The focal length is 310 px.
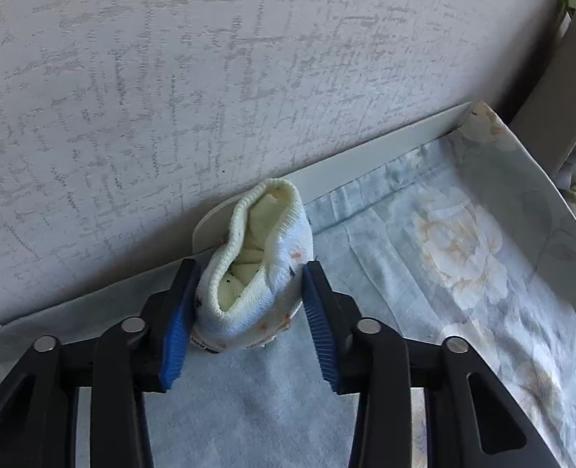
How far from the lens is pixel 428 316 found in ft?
0.71

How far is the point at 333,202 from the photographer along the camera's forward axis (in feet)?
0.76

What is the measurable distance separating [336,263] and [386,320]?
5.6 centimetres

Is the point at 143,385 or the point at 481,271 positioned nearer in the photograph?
the point at 143,385

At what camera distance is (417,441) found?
0.521 feet

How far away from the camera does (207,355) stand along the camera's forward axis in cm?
16.5

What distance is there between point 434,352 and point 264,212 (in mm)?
86

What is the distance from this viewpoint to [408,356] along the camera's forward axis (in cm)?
7.3

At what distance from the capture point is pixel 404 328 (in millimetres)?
206

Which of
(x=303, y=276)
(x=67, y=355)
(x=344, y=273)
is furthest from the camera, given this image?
(x=344, y=273)

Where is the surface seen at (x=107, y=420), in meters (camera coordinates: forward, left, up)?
(0.047, 0.036, -0.040)

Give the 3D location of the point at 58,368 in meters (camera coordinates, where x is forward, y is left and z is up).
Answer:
(0.058, 0.059, -0.037)

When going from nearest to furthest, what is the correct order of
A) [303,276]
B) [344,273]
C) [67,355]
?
1. [67,355]
2. [303,276]
3. [344,273]

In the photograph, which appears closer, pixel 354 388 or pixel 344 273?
pixel 354 388

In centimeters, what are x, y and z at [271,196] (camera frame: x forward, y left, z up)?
(13.0, 0.7, 1.6)

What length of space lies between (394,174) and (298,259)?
0.18 m

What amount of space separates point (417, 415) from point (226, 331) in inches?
6.27

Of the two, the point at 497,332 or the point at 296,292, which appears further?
the point at 497,332

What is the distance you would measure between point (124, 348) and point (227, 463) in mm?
119

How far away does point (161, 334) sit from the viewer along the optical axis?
7.6cm

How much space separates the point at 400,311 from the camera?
21.4 centimetres

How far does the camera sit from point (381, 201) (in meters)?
0.26

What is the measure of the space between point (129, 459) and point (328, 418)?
0.489ft
